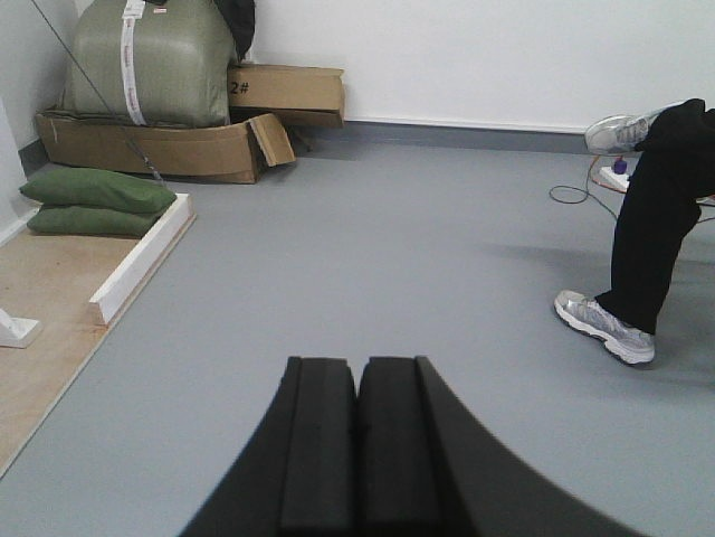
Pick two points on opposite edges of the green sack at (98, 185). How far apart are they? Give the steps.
Physical span ≈ 12.4 cm
Opposite edges: (97, 206), (100, 170)
Span in pixels = sqrt((100 - 97)^2 + (206 - 170)^2) = 36 px
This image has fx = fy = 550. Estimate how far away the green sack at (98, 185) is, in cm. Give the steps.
Distance = focal length * physical span / span in pixels = 550 * 12.4 / 36 = 189.4 cm
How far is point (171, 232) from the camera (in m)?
1.897
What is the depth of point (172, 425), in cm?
125.4
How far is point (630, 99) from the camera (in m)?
2.525
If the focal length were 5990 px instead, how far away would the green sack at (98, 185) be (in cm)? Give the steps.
Distance = focal length * physical span / span in pixels = 5990 * 12.4 / 36 = 2063.2 cm
